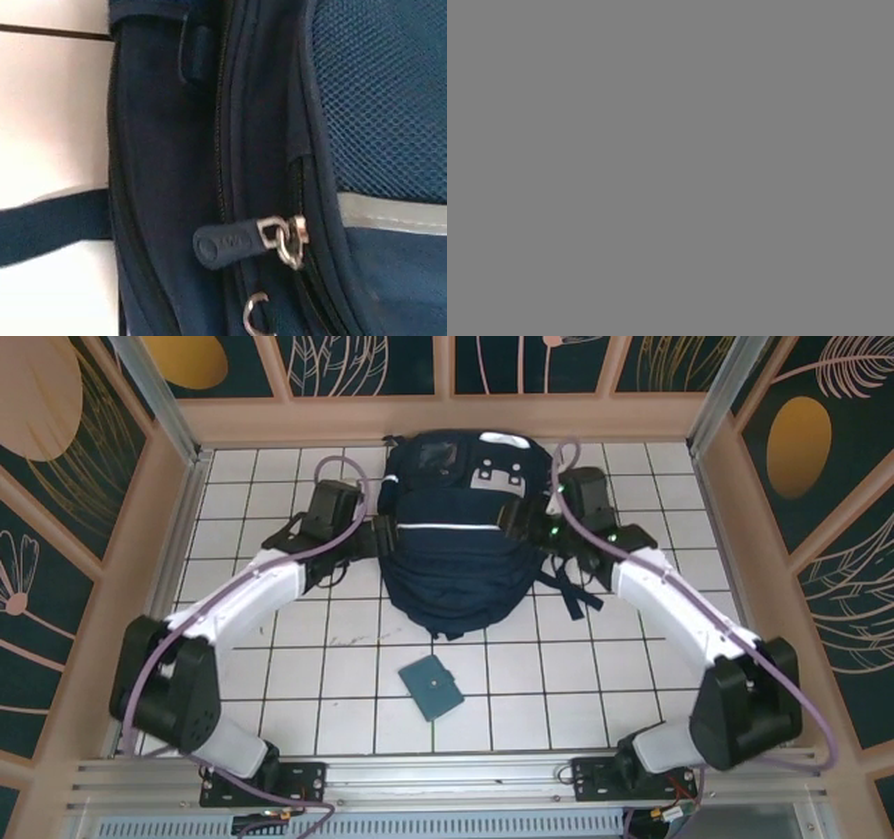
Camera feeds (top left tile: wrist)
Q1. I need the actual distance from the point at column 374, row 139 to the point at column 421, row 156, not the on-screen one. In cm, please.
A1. 1.5 cm

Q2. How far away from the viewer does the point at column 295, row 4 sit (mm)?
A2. 207 mm

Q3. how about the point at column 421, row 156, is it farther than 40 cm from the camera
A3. no

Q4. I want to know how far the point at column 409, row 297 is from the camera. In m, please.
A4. 0.144 m

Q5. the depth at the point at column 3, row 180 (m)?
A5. 0.228 m

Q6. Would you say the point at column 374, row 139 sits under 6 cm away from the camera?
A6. no

